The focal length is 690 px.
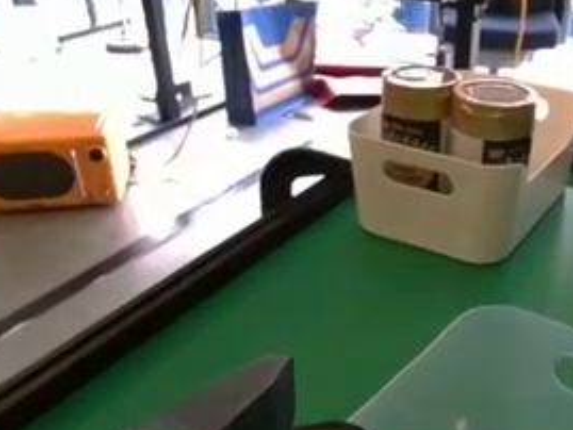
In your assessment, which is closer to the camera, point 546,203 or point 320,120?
point 546,203

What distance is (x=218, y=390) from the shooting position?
90 mm

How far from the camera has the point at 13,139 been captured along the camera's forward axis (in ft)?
8.122

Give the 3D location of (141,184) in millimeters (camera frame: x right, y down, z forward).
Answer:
(-514, -107, 2699)

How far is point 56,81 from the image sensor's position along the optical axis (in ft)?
12.049

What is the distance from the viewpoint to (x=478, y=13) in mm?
2140

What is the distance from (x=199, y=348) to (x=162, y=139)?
8.974 ft

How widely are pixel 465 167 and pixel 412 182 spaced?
0.160 ft

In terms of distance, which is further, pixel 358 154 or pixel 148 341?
pixel 358 154

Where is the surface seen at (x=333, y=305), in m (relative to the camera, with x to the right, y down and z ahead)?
(0.032, 0.059, 0.453)

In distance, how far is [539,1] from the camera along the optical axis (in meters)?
2.561

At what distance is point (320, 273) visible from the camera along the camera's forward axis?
489 mm

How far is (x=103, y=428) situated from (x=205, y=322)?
99mm

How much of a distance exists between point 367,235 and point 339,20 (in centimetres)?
320.5

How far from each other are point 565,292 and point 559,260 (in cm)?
4.3

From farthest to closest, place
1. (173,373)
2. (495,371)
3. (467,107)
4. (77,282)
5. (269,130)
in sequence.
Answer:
(269,130) > (77,282) > (467,107) > (173,373) > (495,371)

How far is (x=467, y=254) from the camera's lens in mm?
481

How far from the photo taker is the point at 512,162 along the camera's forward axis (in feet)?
1.503

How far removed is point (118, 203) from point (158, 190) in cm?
15.5

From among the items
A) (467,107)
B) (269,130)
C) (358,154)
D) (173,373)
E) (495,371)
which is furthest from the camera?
(269,130)

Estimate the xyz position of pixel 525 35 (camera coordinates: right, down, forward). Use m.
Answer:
(0.871, -0.662, 2.465)

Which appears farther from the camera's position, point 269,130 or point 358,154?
point 269,130

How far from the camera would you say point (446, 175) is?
0.477 m
